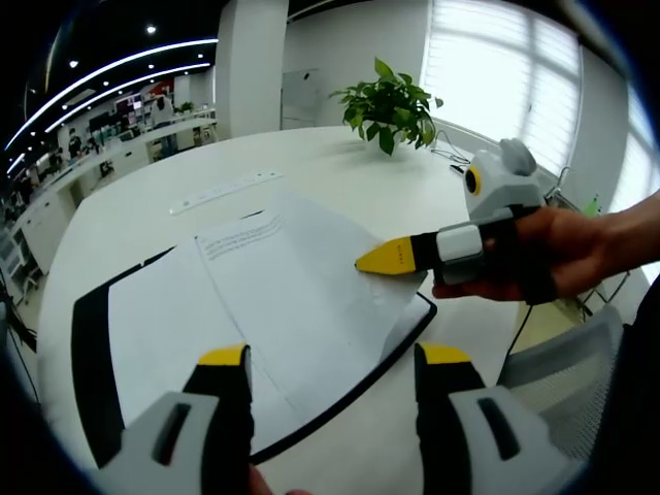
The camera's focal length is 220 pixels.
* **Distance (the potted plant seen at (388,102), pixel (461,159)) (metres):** 0.691
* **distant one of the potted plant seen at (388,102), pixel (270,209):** potted plant seen at (388,102)
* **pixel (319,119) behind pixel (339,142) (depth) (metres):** 1.904
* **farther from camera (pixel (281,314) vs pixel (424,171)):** pixel (424,171)
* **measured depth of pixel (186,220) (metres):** 0.347
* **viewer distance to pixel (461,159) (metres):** 1.032
